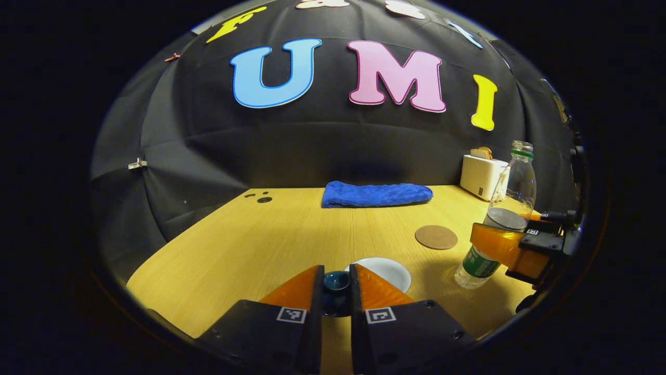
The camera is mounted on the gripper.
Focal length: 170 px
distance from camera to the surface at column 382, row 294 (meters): 0.084
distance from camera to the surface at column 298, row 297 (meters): 0.082
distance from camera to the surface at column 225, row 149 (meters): 0.534
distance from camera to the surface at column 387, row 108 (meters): 0.464
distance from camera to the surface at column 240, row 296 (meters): 0.156
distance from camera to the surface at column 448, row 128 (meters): 0.470
